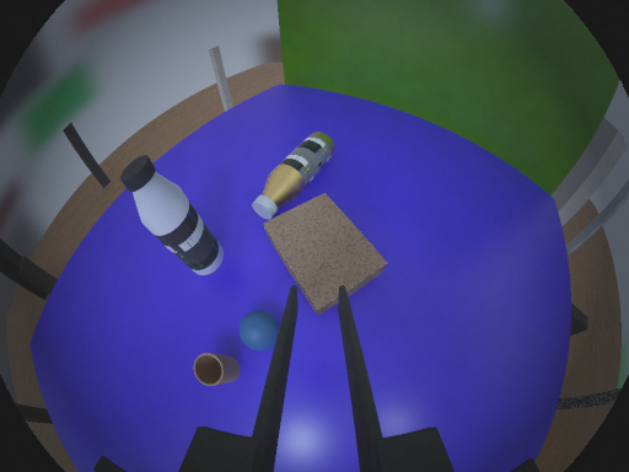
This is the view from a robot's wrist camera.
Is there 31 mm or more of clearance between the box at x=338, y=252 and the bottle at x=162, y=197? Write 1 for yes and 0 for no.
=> 1
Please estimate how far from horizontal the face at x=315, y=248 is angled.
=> 0 deg
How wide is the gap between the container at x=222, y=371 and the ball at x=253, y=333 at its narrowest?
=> 24 mm
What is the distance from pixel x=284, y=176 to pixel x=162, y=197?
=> 149 mm
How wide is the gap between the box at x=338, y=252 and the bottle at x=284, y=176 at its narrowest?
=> 9 mm
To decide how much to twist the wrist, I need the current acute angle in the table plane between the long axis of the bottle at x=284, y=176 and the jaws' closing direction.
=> 62 deg
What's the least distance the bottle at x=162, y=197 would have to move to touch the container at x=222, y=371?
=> 100 mm
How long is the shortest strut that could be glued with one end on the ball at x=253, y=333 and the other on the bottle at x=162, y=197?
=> 79 mm
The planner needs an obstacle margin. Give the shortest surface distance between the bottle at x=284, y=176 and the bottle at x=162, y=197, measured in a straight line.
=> 61 mm
